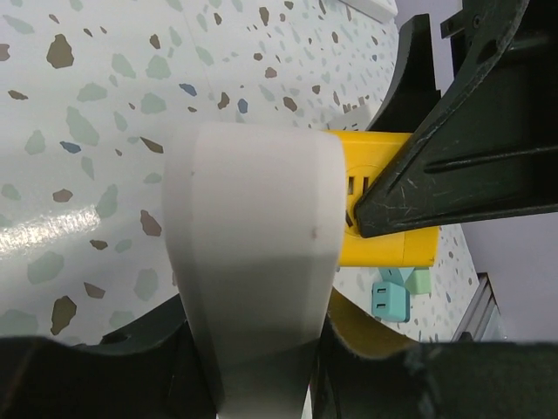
3D distance between point (97, 157) and point (228, 339) ... 19.1 cm
point (146, 14) farther than point (228, 339) by ... 19.0 cm
estimated depth of point (264, 309) ... 7.0 cm
point (159, 152) observed depth ... 25.1 cm
camera depth of point (478, 162) ... 12.8 cm
farther target (point (97, 157), point (461, 99)) ... Point (97, 157)
